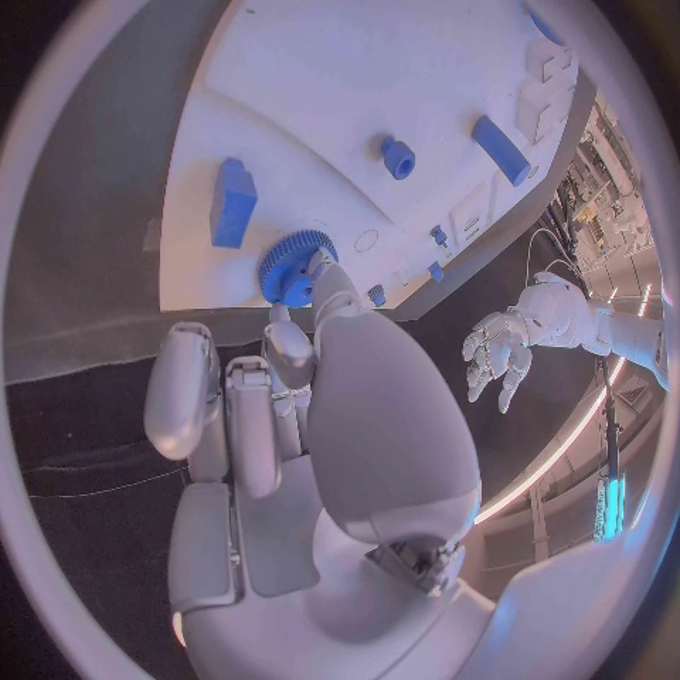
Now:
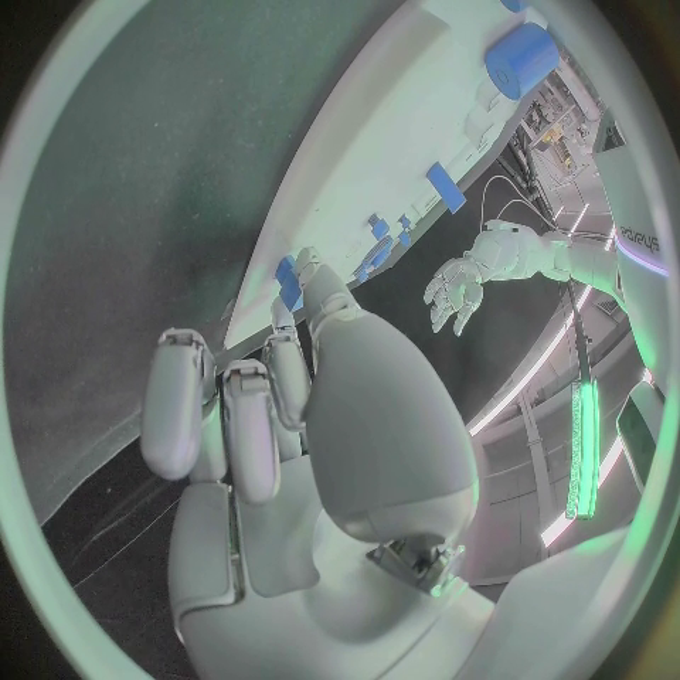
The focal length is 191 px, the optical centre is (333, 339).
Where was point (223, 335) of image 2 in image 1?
[155, 285]
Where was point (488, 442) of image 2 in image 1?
[490, 533]
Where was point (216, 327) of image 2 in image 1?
[139, 263]
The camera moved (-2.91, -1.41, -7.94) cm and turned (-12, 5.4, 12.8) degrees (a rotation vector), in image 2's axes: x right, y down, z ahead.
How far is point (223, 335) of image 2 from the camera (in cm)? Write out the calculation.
In image 1: (155, 285)
Lens distortion: too large to triangulate
Depth ≈ 15.0 cm
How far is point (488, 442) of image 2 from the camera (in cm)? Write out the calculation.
In image 1: (490, 533)
Lens distortion: too large to triangulate
Depth ≈ 207.2 cm
